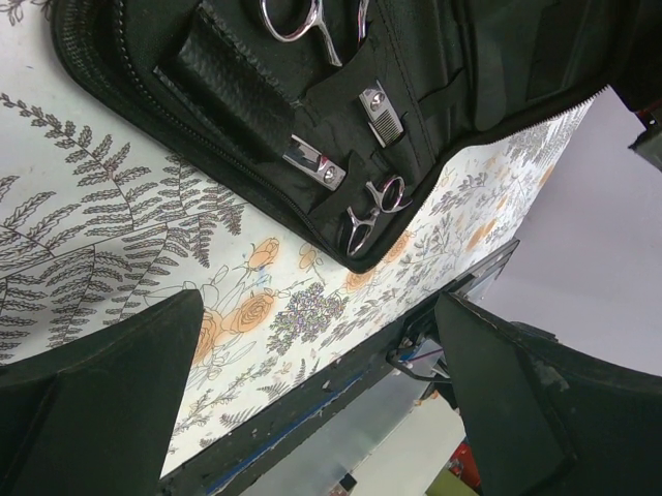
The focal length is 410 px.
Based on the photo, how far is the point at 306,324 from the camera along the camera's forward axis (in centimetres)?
27.9

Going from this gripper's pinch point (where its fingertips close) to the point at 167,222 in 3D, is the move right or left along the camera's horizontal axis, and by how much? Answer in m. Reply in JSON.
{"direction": "left", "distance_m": 0.055}

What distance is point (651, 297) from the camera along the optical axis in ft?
2.045

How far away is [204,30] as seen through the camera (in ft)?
0.344

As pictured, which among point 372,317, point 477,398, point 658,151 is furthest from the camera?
point 372,317

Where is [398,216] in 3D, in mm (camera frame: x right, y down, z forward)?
(50, -23, 267)

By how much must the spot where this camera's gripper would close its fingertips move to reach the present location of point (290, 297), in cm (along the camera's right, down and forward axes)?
(-1.8, 0.9, 9.2)

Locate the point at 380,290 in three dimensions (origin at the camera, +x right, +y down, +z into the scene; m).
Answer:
(0.049, 0.034, 0.350)

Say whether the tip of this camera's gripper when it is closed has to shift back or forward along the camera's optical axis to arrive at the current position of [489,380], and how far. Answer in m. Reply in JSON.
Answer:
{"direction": "back", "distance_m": 0.046}

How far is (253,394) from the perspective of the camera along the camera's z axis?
0.911 ft

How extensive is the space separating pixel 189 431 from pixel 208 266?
125mm

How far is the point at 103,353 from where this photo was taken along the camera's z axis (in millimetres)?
86

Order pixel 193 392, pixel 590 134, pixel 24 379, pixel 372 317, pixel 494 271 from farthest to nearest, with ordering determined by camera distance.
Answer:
pixel 494 271 → pixel 590 134 → pixel 372 317 → pixel 193 392 → pixel 24 379

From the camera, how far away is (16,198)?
4.15 inches

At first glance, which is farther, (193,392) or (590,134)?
(590,134)

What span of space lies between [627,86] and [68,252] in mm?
301

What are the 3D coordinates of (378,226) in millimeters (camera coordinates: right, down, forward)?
(35, -16, 255)

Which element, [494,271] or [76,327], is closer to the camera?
[76,327]

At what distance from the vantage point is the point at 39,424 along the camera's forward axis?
65 mm

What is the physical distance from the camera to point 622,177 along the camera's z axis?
604mm

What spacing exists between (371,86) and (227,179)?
0.073 metres

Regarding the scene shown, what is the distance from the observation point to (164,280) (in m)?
0.160

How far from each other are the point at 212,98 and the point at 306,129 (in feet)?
0.164

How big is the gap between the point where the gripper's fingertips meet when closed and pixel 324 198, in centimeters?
6.0

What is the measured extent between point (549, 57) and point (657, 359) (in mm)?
651

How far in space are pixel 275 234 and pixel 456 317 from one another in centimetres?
9.9

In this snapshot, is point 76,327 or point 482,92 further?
point 482,92
